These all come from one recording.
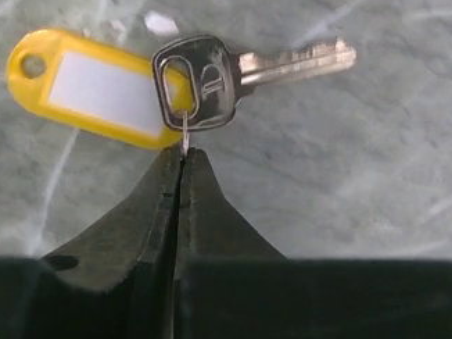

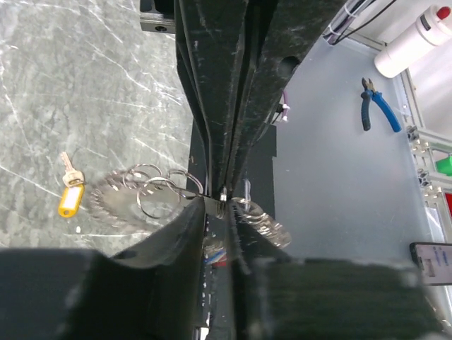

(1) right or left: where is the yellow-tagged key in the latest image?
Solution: left
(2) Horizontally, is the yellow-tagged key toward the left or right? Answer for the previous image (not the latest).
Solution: left
